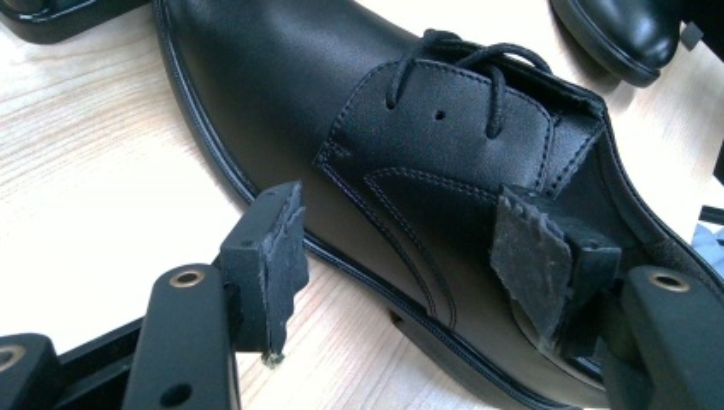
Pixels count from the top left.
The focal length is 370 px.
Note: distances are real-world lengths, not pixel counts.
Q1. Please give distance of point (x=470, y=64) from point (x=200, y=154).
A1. 12.9 cm

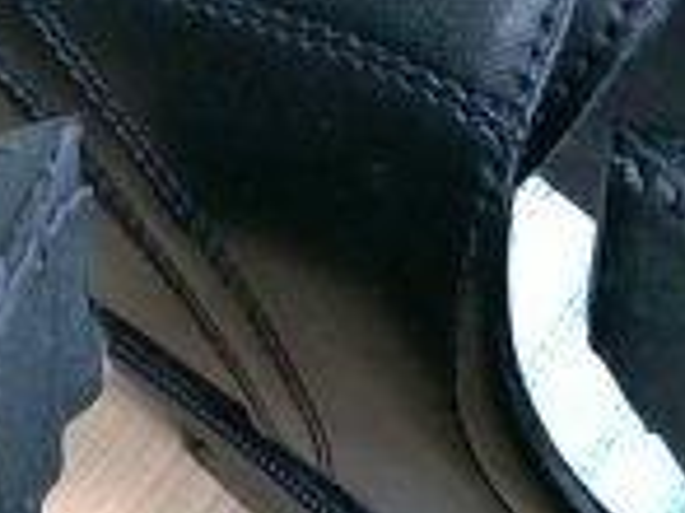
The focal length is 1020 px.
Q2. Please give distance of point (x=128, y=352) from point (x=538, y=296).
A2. 9.6 cm

